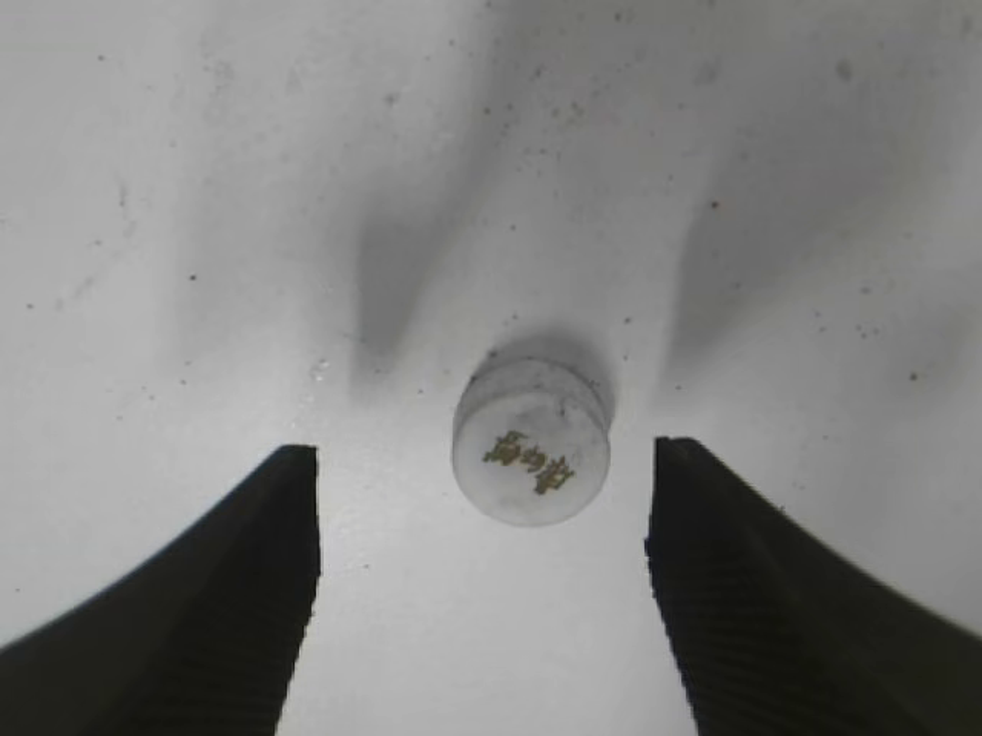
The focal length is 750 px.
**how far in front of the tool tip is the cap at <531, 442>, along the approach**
11 mm

